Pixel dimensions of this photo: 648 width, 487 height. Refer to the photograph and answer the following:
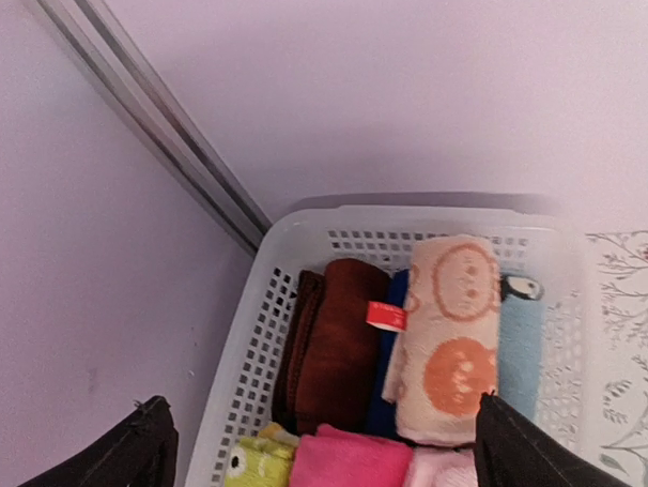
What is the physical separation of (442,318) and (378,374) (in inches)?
3.60

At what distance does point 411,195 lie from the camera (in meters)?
0.314

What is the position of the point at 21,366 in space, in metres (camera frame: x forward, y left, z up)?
(0.154, 0.176, -0.073)

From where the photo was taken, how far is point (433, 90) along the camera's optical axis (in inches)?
8.59

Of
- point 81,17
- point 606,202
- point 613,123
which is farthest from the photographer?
point 606,202

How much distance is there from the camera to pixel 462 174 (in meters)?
0.281

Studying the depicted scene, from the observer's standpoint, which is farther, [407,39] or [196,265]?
[196,265]

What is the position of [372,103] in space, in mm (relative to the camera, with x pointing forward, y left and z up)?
(236, -33, 96)

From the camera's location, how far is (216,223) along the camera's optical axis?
34.8 centimetres

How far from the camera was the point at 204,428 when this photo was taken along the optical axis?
23.7 centimetres

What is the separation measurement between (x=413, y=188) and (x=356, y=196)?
0.052 m

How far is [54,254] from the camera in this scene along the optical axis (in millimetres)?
184

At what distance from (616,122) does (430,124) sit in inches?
5.76

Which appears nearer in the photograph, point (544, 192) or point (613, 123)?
point (613, 123)

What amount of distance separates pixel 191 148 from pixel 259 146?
0.186ft

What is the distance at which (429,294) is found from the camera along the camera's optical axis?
0.228 meters

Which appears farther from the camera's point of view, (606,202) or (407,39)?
(606,202)

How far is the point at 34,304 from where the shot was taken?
168 mm

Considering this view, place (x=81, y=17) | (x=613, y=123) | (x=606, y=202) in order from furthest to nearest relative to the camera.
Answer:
(x=606, y=202) > (x=613, y=123) > (x=81, y=17)

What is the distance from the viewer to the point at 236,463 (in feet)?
0.751

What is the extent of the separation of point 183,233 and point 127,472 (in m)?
0.260

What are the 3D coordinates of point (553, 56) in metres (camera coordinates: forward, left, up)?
(0.173, -0.141, 0.114)

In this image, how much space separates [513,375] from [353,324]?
13.2 cm
